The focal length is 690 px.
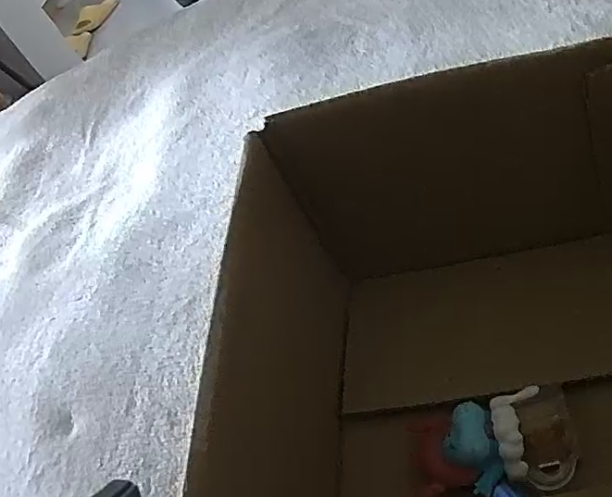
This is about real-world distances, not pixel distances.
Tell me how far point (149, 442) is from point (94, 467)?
0.098 feet

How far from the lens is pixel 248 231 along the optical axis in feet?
0.682

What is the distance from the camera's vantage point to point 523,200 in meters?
0.236

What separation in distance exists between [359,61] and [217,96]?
0.115 metres

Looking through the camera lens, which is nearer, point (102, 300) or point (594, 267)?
point (594, 267)

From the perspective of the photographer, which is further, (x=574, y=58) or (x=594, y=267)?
(x=594, y=267)

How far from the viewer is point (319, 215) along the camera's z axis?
0.253 meters

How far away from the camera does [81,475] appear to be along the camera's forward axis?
286 millimetres

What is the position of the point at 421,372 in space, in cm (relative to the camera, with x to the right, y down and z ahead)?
(4.1, 4.3, 23.8)

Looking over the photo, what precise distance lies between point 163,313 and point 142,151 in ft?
0.644

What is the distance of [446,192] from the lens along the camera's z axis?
0.784 ft

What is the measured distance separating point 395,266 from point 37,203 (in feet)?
1.185

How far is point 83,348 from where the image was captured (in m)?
0.350

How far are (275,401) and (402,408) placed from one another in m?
0.055

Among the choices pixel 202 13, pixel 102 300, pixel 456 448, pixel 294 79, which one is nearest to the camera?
pixel 456 448

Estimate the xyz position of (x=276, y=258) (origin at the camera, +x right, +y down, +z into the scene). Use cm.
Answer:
(-1.0, 0.3, 22.4)

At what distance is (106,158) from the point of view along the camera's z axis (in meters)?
0.521

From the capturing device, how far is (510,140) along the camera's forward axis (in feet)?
0.719

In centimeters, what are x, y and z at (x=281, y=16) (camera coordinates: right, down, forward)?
(-2.0, -19.3, 54.8)

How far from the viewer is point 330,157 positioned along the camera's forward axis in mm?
234

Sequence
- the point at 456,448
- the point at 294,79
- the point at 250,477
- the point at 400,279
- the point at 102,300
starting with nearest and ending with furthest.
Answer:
the point at 250,477, the point at 456,448, the point at 400,279, the point at 102,300, the point at 294,79

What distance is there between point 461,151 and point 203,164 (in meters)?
0.243

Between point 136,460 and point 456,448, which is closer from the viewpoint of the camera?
point 456,448
